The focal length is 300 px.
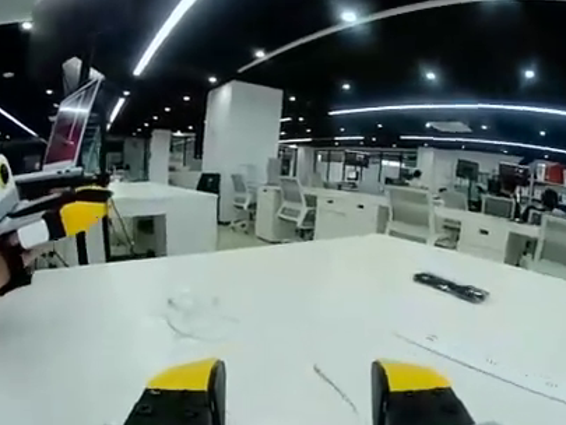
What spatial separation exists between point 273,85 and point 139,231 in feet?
13.228

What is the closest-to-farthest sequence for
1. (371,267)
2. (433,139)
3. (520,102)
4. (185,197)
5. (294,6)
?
1. (371,267)
2. (185,197)
3. (294,6)
4. (520,102)
5. (433,139)

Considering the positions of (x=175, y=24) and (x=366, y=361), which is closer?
(x=366, y=361)

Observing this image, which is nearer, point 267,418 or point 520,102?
point 267,418

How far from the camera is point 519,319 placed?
1.067ft

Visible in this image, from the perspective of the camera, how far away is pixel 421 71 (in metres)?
3.558

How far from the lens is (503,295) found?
0.427 m

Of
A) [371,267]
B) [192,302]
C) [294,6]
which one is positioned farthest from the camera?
[294,6]

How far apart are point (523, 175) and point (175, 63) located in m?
5.581

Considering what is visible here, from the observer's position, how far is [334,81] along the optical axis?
4615mm

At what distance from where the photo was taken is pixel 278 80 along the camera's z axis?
4.857 m

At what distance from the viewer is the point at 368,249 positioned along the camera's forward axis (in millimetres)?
734

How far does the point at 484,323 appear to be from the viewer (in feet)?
1.062

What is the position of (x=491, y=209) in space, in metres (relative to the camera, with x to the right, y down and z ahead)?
(2.309, -0.088, 2.682)

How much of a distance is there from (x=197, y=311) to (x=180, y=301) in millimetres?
38

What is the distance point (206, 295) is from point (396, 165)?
5.130 meters

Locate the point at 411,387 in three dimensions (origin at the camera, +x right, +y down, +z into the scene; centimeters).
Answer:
(4.2, 5.6, 7.6)

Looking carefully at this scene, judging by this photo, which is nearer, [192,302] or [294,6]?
[192,302]

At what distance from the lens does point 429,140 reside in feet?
15.797

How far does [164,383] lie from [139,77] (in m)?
5.673

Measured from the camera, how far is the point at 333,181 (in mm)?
5260

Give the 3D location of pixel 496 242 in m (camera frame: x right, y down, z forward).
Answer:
(1.426, 0.172, 1.581)

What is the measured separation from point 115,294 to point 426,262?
0.656m
